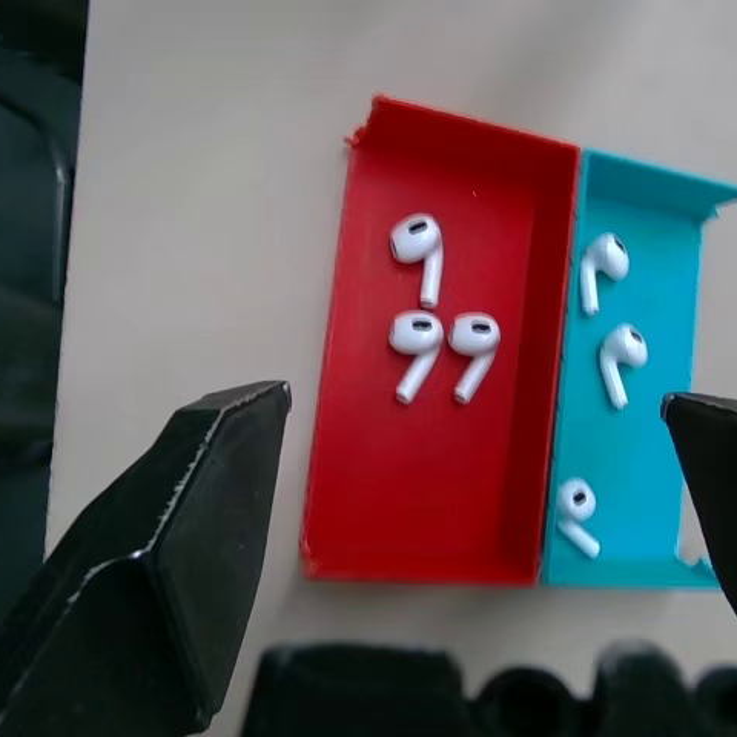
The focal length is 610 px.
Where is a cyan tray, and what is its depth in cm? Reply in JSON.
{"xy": [651, 307], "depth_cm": 24.1}
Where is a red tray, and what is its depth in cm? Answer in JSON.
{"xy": [346, 462], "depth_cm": 20.5}
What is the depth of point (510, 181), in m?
0.223
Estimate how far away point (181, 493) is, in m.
0.062
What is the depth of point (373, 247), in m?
0.212
